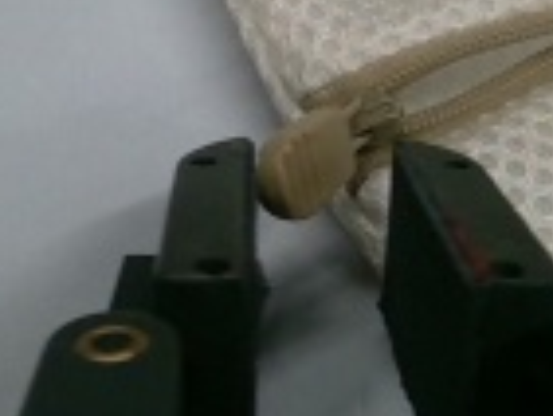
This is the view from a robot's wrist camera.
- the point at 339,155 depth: 9.7 centimeters
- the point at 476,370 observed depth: 7.4 centimeters
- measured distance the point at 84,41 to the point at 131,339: 7.6 centimeters
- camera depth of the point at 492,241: 7.8 centimeters
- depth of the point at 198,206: 8.4 centimeters
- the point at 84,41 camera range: 13.3 centimeters
